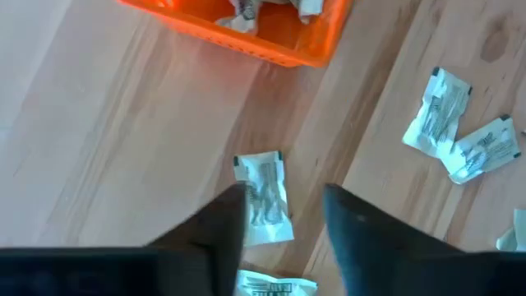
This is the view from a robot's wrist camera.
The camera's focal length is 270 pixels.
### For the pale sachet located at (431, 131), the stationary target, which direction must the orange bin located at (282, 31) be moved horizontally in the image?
right

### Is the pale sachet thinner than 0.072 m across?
yes

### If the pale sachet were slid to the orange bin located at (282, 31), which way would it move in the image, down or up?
up

